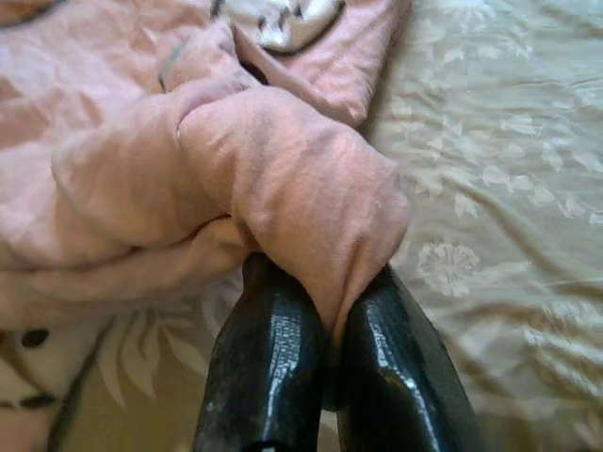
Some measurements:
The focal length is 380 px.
Is the spot at pixel (144,67) further back in the scene than the spot at pixel (184,343)?
(a) No (b) Yes
b

Is the spot at pixel (56,330) further back in the scene than the spot at pixel (294,62)?
(a) Yes (b) No
b

Between the spot at pixel (8,110) and the spot at pixel (184,343), how far is it?
(a) 9.5 inches (b) 26.7 inches (c) 15.9 inches
a

Camera-to-spot at pixel (19,341) range?
(a) 10.8 inches (b) 7.3 inches
a

Quick check: how far is the spot at pixel (56,330) from the spot at pixel (19,341)?
(a) 1.0 inches (b) 0.3 inches (c) 0.5 inches (d) 0.2 inches
a

What's the range from the camera to the spot at pixel (443,324)?
(a) 12.2 inches (b) 7.0 inches
a

Say the depth of the spot at pixel (8,110).
(a) 19.0 inches (b) 12.2 inches (c) 46.5 inches (d) 29.8 inches
b

